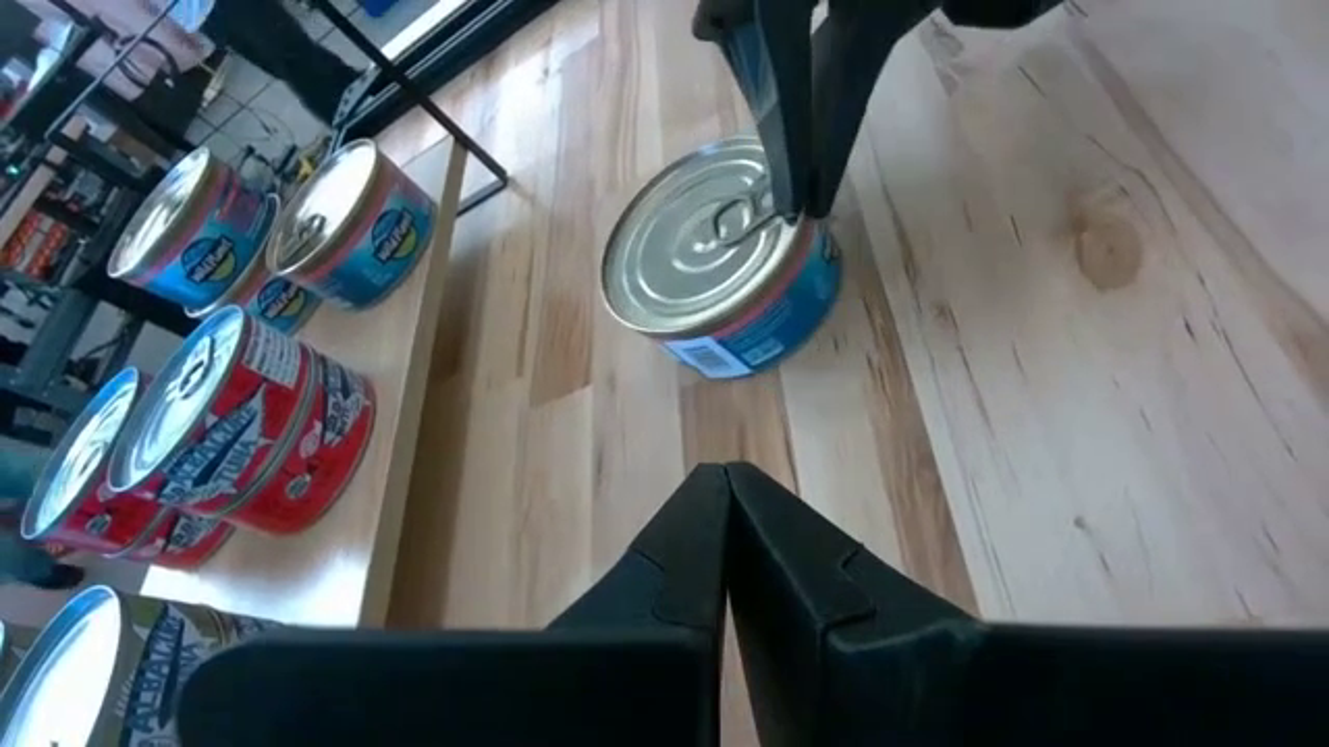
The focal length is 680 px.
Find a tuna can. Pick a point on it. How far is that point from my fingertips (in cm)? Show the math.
Where the fingertips would meet: at (731, 497), depth ≈ 11.0 cm
Tuna can: at (717, 272), depth ≈ 23.3 cm
Ahead = object depth − fingertip depth = 23.3 − 11.0 = 12.3 cm
Right of the fingertips ≈ 0.7 cm
Down from the fingertips ≈ -5.6 cm
Straight-line distance = √(ahead² + right² + down²) = √(12.3² + 0.7² + (-5.6)²) = 13.5 cm
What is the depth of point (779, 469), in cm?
23.2
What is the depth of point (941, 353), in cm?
21.8
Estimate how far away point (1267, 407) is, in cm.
16.4
